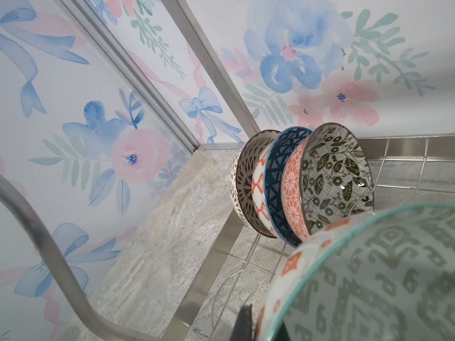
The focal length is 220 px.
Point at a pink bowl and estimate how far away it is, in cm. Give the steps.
Position in the image: (289, 186)
Opposite edges: (294, 150), (295, 234)
Apparent size = sqrt((295 - 294)**2 + (234 - 150)**2) = 84 px
Real size ~ 6.9 cm
Distance from the camera = focal length * real size / apparent size = 220 * 6.9 / 84 = 18.1 cm
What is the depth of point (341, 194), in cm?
25.7
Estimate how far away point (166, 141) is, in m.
0.62
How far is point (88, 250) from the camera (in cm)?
50.7
